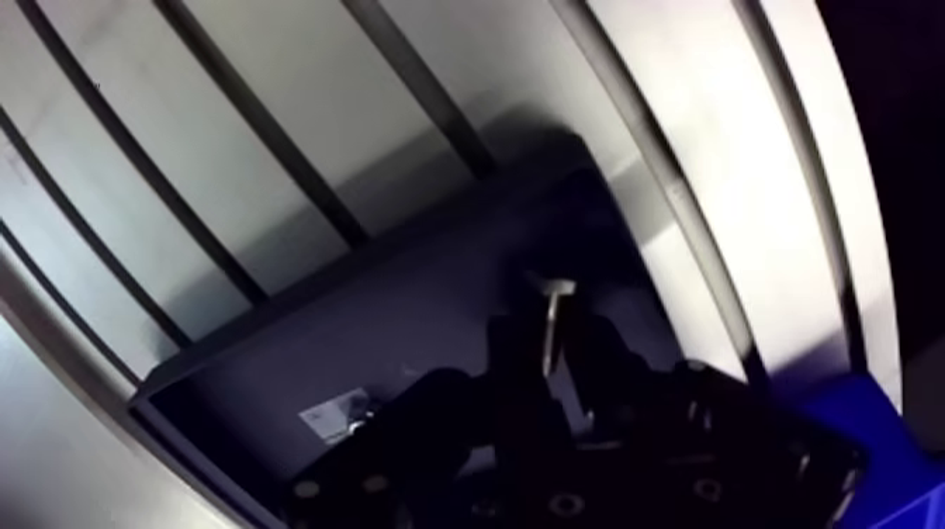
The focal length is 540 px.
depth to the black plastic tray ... 186mm
